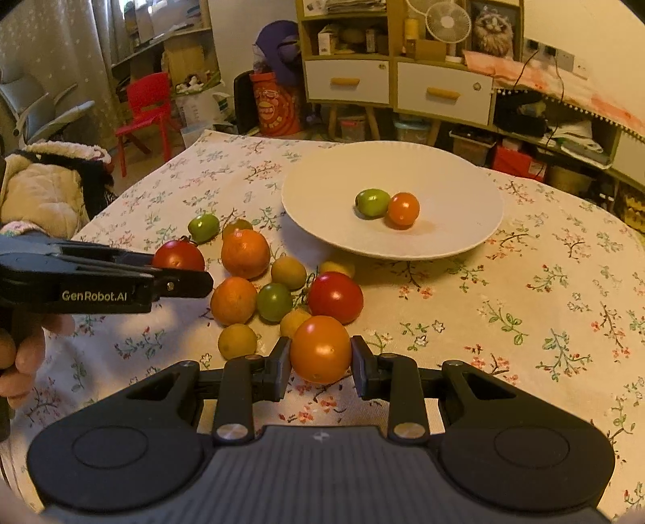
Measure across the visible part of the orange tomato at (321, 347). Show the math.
Actual size ≈ 3.3 cm
Edges: (321, 315), (321, 384)
Size in the image = 384 − 315 = 69 px
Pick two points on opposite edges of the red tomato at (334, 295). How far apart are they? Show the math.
Actual size ≈ 3.8 cm
Edges: (310, 288), (363, 305)
Size in the image = √((363 − 310)² + (305 − 288)²) = 56 px
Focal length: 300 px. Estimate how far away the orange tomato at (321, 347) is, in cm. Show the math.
Depth = focal length × actual size ÷ size in the image = 300 × 3.3 ÷ 69 = 14.3 cm
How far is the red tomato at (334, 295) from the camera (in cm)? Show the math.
Depth = focal length × actual size ÷ size in the image = 300 × 3.8 ÷ 56 = 20.4 cm
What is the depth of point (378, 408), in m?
0.16
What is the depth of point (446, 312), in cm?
20.6
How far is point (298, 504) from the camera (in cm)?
3.6
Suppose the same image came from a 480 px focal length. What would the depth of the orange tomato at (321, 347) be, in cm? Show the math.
Depth = focal length × actual size ÷ size in the image = 480 × 3.3 ÷ 69 = 23.0 cm
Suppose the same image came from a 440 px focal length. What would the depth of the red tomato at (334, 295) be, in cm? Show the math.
Depth = focal length × actual size ÷ size in the image = 440 × 3.8 ÷ 56 = 29.9 cm
